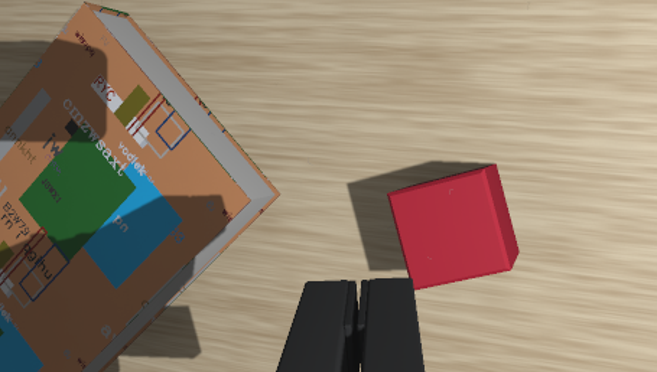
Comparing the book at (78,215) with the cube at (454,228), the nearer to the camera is the cube.
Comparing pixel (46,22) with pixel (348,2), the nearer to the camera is pixel (348,2).
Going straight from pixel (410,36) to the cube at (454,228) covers 94 mm.
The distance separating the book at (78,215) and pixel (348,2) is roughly 165 mm.
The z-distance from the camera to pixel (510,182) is 259 mm.
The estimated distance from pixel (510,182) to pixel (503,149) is 15 mm.
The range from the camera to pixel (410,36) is 271 mm.
